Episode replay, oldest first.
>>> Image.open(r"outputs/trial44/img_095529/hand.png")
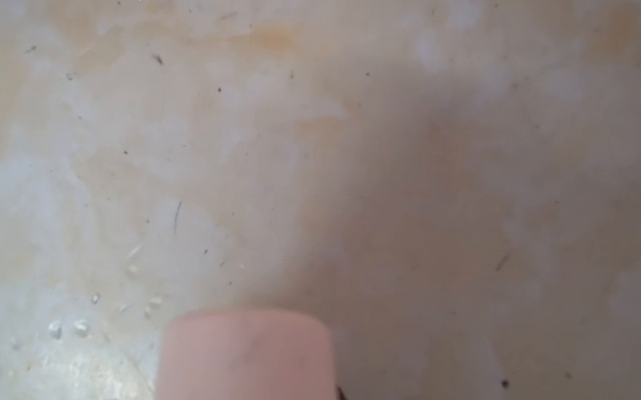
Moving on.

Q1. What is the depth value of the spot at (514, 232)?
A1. 107 mm.

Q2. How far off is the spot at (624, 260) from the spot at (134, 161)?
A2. Around 121 mm.

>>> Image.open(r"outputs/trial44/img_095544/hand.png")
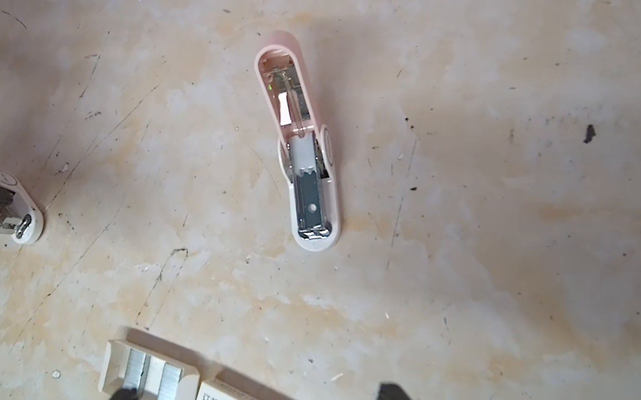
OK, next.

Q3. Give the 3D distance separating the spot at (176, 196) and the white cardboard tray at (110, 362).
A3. Roughly 106 mm in a straight line.

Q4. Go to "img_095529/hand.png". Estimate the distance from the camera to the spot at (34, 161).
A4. About 107 mm.

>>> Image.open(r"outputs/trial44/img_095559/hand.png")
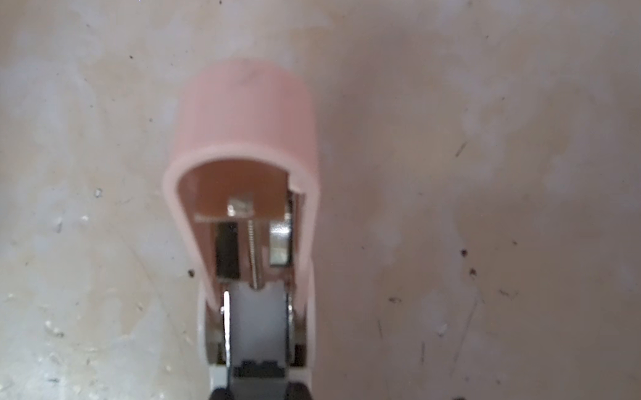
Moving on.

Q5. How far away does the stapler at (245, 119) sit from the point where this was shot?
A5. About 51 mm.

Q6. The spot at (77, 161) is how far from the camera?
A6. I'd say 114 mm.

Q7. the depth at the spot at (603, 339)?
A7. Roughly 128 mm from the viewpoint.

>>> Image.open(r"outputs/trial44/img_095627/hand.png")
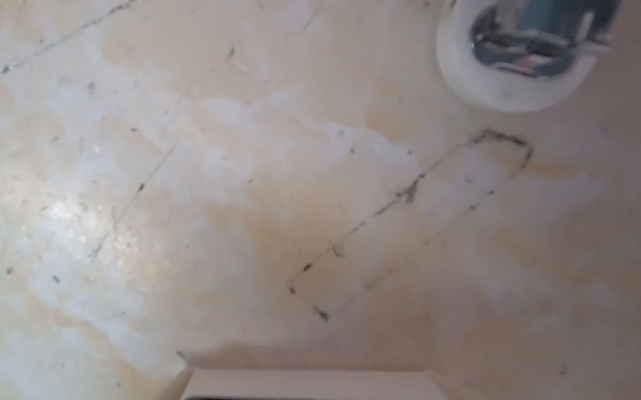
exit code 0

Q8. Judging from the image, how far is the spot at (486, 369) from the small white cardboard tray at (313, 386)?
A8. 40 mm

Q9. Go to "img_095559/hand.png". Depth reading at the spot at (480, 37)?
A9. 125 mm or so.

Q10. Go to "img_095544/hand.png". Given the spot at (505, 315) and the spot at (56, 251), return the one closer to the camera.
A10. The spot at (505, 315) is the nearer one.

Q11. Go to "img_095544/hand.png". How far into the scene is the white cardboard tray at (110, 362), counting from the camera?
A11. Around 244 mm.

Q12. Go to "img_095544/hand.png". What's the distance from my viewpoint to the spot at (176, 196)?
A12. 272 mm or so.

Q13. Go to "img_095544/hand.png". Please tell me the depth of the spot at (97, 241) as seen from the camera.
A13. Maybe 281 mm.

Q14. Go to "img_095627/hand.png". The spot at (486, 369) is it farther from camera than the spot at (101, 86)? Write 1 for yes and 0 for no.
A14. 1

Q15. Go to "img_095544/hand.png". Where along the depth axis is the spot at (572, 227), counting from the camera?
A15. The spot at (572, 227) sits about 220 mm away.

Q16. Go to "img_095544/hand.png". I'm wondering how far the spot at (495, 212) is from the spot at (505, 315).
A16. 47 mm

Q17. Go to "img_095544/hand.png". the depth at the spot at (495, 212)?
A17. It's roughly 228 mm from the lens.

